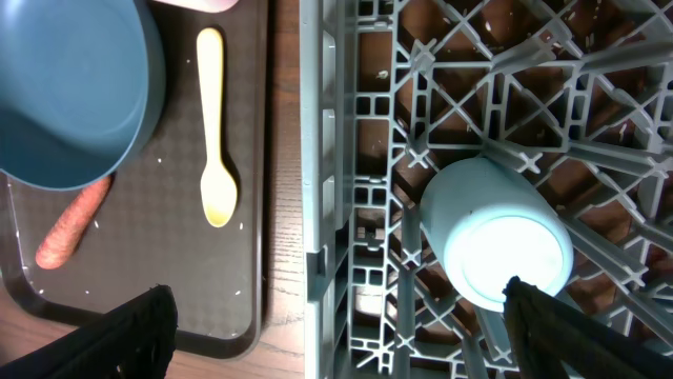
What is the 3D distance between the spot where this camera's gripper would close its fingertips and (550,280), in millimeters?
118

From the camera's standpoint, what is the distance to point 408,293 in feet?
0.81

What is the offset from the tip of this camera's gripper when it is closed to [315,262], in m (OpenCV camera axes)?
(-0.010, 0.010, 0.111)

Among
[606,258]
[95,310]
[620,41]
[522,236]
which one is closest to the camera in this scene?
[522,236]

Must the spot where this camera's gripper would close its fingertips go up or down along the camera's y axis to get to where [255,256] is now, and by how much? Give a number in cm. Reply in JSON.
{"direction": "down", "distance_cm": 2.6}

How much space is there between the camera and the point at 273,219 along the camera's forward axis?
296mm

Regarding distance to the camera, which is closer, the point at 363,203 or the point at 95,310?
the point at 363,203

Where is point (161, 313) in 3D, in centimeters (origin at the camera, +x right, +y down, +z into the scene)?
(-4.5, 3.3, 8.8)

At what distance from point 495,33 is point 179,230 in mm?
305

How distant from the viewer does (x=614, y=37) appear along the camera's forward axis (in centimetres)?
21.8

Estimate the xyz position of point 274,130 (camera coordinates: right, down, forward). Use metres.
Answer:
(-0.047, -0.047, 0.278)

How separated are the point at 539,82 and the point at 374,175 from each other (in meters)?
0.13

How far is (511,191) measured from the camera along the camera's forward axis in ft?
0.55

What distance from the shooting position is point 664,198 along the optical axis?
22.7 cm

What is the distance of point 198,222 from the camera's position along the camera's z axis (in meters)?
0.31

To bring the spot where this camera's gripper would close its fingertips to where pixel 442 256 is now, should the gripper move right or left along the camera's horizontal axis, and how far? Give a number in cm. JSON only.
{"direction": "right", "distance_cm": 5.5}

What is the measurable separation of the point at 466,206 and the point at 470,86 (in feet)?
0.36

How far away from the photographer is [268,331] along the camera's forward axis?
1.065ft

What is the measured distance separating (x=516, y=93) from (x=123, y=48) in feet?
1.02

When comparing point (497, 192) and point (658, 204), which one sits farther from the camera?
point (658, 204)

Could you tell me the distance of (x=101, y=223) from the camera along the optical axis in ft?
1.10

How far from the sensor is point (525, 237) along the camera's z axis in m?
0.15

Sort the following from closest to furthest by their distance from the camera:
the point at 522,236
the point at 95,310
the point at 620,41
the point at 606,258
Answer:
the point at 522,236, the point at 606,258, the point at 620,41, the point at 95,310

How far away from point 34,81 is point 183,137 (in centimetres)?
15.3

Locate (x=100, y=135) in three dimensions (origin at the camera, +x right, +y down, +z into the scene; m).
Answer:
(-0.212, -0.048, 0.308)

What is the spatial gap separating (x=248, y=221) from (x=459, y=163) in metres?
0.18

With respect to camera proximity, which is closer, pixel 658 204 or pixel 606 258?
pixel 606 258
